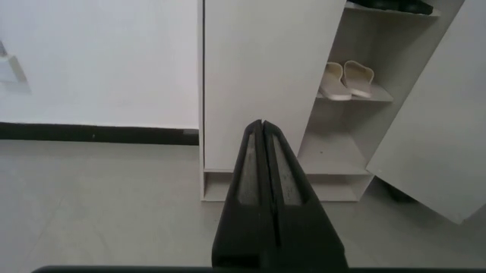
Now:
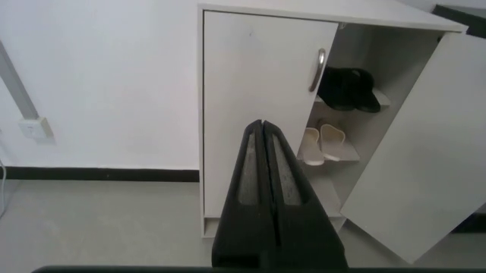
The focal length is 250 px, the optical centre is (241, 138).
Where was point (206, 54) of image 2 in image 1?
out of view
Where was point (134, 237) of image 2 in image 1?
[121, 201]
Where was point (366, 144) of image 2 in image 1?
[402, 77]
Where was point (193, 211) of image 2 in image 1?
[191, 174]
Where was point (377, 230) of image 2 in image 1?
[417, 185]
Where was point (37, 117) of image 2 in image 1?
[5, 55]
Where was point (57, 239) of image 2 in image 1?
[28, 202]
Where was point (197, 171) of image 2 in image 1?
[197, 131]
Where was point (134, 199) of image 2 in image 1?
[122, 161]
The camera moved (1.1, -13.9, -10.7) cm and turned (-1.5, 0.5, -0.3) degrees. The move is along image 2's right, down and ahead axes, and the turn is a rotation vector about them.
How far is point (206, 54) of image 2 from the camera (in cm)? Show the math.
Same point in image 1: out of view, so can't triangulate
Estimated depth ≈ 34.3 cm
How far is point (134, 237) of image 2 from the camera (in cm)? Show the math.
Same point in image 1: (121, 201)
Lens distortion: small
Corrected for the turn = (121, 201) rotated by (1.5, -0.5, 0.3) degrees = (119, 194)
Parallax in y = 194 − 237 = -43 px
Pixels from centre = 194 − 138 = 56 px
Depth = (focal length × move down − pixels from centre × move ahead) / parallax = (250 × (-13.9) − 56 × (-10.7)) / (-43) = (-3475 − (-599.2)) / (-43) = -2875.8 / (-43) = 66.9 cm
